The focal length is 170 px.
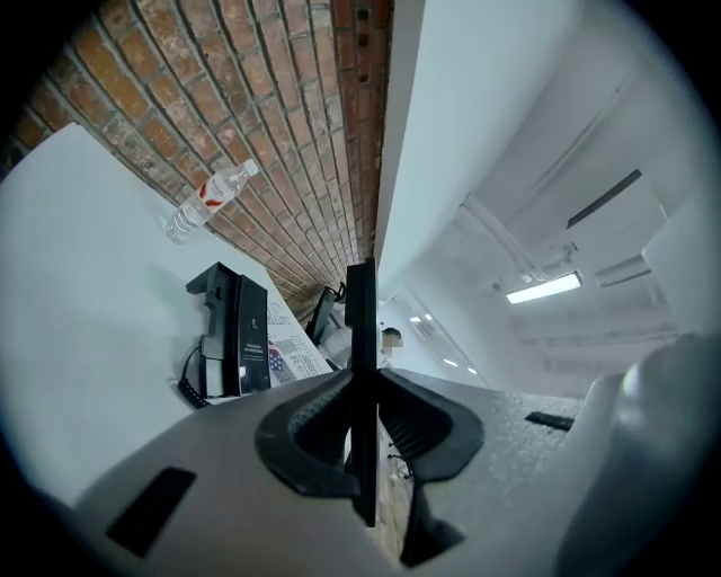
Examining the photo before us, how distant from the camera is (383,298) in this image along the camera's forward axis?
11.799 feet

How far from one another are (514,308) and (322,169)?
3468 mm

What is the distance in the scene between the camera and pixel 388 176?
672mm

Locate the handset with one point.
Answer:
(362, 372)

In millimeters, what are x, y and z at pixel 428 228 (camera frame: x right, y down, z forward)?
(740, -672, 1788)

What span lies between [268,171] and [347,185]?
0.370 m

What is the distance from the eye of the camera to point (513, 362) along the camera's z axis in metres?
2.697

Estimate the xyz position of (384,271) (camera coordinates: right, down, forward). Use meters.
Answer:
(0.267, -0.206, 2.047)

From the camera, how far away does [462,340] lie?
10.182 feet

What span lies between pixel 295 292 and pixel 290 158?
95.1cm

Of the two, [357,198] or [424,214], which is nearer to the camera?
[357,198]

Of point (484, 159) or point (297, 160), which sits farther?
point (484, 159)

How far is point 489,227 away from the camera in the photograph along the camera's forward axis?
1.770 metres

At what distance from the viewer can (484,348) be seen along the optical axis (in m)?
2.939

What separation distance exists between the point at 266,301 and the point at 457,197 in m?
1.997

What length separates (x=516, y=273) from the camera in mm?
1985

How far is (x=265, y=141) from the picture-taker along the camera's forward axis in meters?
0.333

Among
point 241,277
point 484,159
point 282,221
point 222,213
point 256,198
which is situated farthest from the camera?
point 484,159
